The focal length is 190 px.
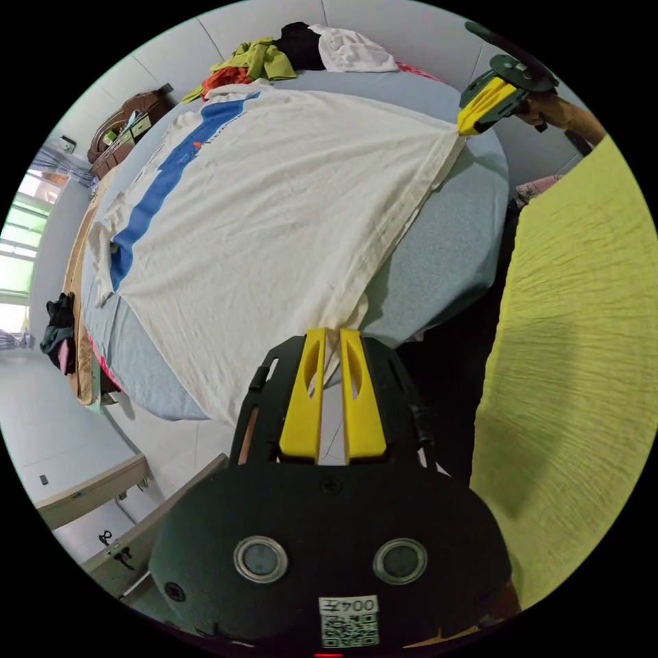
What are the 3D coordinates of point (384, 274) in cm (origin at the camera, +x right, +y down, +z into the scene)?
(5.4, -6.4, 19.3)

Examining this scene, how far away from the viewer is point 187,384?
0.211 m

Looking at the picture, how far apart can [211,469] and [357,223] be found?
4.706 feet

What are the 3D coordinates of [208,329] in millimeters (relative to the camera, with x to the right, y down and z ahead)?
(-153, -8, 210)

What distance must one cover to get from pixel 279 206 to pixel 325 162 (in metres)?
0.090

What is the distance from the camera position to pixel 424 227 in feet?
0.616

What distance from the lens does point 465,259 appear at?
0.185m

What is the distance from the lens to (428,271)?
18.9cm

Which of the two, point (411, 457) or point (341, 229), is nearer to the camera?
point (411, 457)

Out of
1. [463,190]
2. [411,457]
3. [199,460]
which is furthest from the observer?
[199,460]

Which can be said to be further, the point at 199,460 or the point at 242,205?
the point at 199,460

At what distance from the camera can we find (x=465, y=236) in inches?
7.24

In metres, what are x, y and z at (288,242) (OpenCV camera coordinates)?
(-0.049, -0.104, 0.200)

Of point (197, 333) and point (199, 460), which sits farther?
point (199, 460)

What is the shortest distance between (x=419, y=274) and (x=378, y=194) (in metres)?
0.107

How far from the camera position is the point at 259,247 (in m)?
0.203

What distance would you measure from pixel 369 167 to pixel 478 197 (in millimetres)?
157

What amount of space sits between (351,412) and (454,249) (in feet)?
0.713

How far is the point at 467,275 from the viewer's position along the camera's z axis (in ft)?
0.609

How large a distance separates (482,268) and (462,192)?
4.28 inches

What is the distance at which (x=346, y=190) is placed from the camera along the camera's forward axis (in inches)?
7.56

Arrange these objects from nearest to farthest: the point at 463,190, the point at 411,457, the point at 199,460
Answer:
the point at 411,457 < the point at 463,190 < the point at 199,460

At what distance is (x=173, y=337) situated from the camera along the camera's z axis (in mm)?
216
